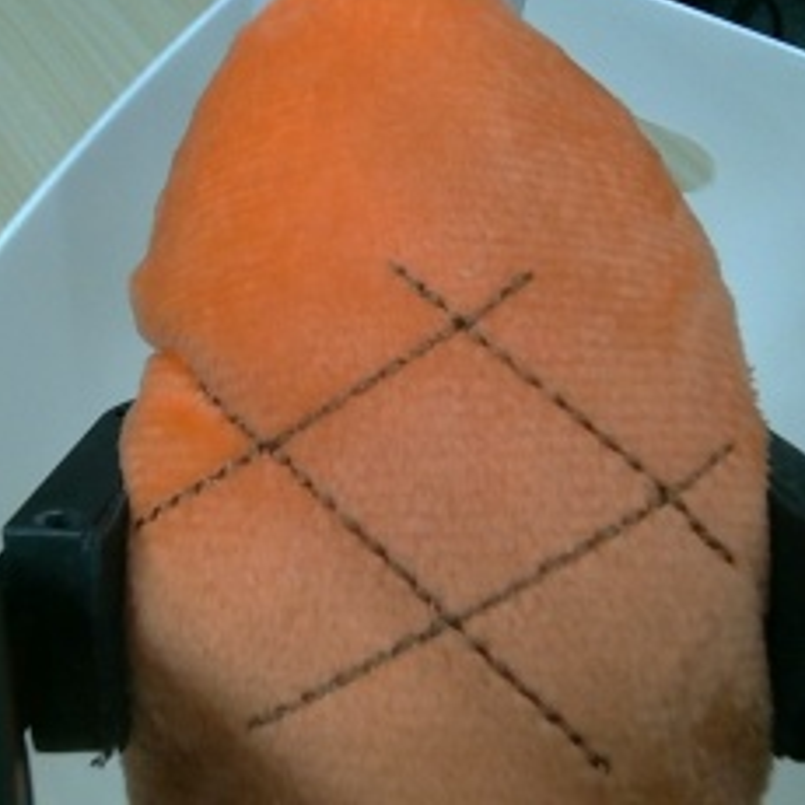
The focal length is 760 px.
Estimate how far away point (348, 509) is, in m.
0.067
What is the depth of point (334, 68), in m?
0.074
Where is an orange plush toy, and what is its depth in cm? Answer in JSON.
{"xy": [446, 400], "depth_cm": 6.7}
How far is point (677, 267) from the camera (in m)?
0.072
